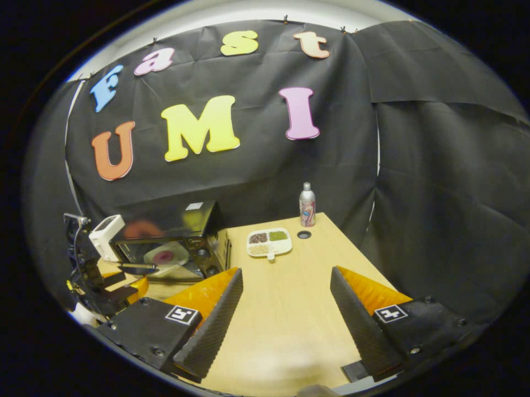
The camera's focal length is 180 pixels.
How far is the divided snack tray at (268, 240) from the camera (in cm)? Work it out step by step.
True size: about 15.5 cm
Edge pixels: (247, 247), (291, 241)
Apparent size = sqrt((291 - 247)^2 + (247 - 241)^2) = 44 px
Depth = focal length * true size / apparent size = 180 * 15.5 / 44 = 63.4 cm
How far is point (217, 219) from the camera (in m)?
0.518
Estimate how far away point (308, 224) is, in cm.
69.8
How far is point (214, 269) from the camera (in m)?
0.402
